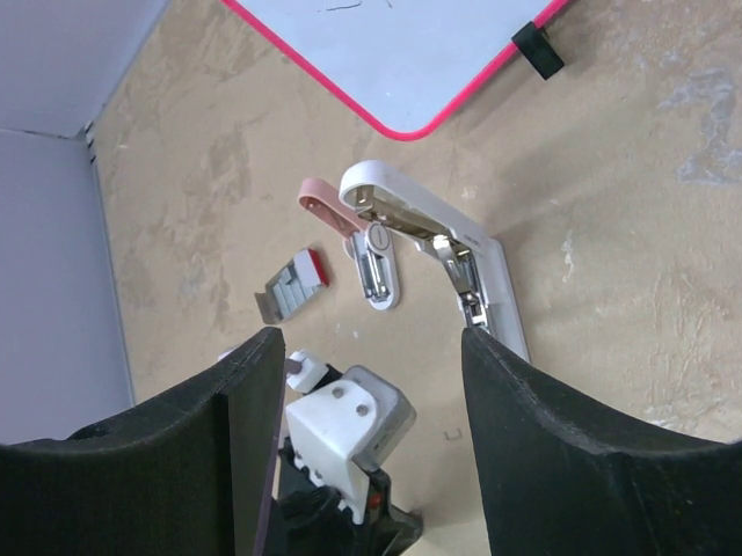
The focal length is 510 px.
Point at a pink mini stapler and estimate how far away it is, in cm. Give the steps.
Position in the image: (321, 198)
Edges: (316, 178), (398, 295)
Span in pixels = √((398 − 316)² + (295 − 178)²) = 143 px
True span ≈ 10.3 cm
Distance from the camera = focal length × true span ÷ span in pixels = 510 × 10.3 ÷ 143 = 36.7 cm
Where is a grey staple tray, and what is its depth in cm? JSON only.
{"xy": [290, 292], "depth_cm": 45.8}
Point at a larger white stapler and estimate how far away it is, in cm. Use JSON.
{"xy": [444, 249], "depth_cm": 29.5}
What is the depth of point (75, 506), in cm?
5.1
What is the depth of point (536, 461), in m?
0.079
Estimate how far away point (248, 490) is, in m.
0.107
